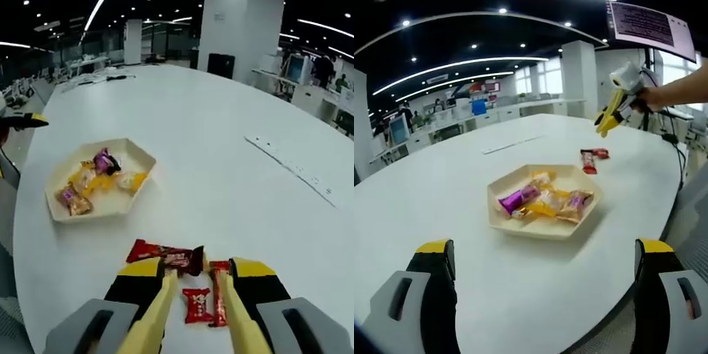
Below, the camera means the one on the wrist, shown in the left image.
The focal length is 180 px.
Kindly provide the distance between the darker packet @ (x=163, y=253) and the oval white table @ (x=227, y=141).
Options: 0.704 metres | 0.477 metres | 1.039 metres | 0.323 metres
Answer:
0.323 metres
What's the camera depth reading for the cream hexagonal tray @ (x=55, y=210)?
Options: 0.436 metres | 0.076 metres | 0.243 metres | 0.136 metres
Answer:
0.243 metres
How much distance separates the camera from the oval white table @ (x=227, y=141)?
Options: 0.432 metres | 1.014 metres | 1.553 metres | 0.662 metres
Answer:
0.432 metres
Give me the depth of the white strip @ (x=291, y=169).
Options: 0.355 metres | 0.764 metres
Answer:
0.355 metres
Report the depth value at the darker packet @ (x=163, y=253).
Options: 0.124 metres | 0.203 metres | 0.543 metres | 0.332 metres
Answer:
0.203 metres
